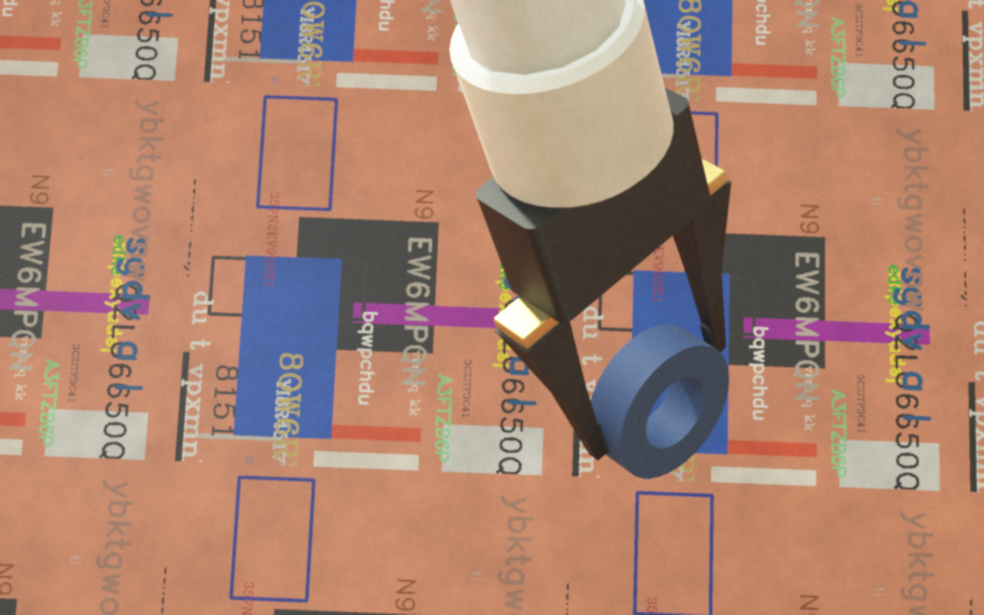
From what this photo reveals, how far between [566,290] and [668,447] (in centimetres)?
12.2

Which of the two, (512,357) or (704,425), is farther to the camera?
(512,357)

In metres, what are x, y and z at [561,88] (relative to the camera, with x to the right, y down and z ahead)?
(0.021, -0.067, 0.504)

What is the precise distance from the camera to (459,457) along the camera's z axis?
1520mm

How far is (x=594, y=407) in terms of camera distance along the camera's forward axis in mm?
643

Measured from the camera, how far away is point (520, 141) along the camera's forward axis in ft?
1.72

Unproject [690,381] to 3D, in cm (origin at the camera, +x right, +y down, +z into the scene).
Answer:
(8.0, 3.0, 66.3)

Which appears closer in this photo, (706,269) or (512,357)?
(706,269)

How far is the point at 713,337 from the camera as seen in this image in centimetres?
65.8

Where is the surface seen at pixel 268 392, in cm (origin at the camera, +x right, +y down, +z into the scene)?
(-20.8, 7.9, 153.2)

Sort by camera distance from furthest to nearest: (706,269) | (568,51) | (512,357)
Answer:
(512,357) > (706,269) > (568,51)

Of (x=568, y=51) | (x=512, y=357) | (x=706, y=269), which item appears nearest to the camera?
(x=568, y=51)

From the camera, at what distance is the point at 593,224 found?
558mm

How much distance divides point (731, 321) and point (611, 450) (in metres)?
0.92

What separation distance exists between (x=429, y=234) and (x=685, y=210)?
983 millimetres

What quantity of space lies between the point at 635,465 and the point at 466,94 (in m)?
0.19

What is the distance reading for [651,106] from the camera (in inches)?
20.86

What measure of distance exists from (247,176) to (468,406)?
305 millimetres

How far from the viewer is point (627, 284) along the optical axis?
5.093 ft

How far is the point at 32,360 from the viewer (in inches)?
60.50

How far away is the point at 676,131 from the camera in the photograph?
565 millimetres

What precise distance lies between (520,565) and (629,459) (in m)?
0.87

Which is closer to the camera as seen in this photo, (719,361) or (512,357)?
(719,361)
